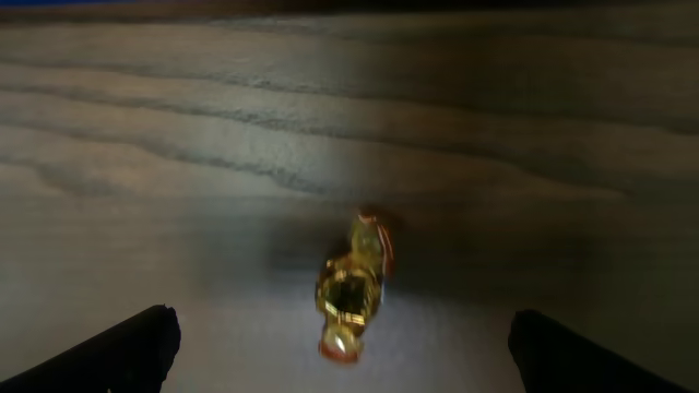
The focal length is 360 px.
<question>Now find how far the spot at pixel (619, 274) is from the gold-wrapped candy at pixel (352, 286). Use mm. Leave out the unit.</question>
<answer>91</answer>
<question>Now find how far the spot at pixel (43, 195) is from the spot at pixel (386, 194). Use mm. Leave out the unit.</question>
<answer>129</answer>
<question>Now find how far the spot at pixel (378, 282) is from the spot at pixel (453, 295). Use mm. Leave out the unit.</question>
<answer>28</answer>
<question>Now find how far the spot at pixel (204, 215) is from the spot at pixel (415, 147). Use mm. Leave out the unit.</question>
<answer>78</answer>
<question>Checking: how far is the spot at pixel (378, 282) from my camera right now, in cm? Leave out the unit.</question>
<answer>12.4</answer>
